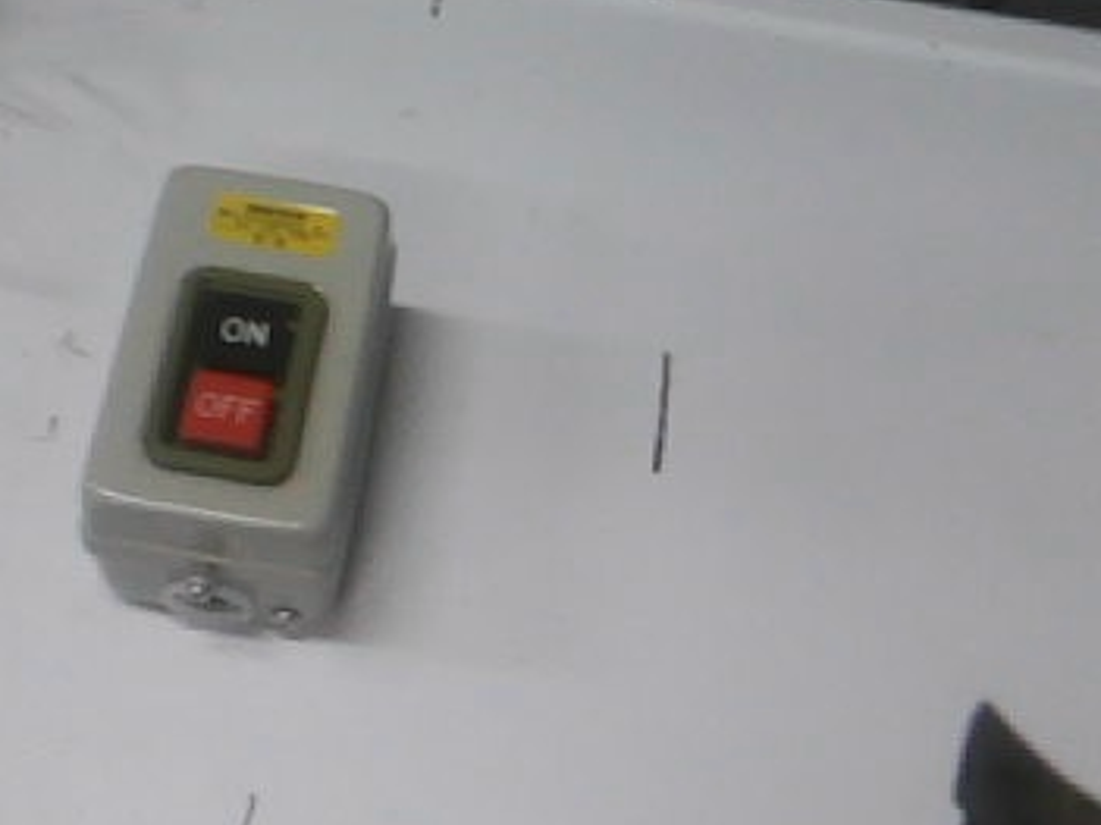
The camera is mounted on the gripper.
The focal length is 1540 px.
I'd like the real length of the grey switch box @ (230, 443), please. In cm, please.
Somewhere around 10.5 cm.
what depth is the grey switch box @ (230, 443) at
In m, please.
Its depth is about 0.328 m.
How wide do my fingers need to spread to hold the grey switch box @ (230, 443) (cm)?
5.9 cm wide.
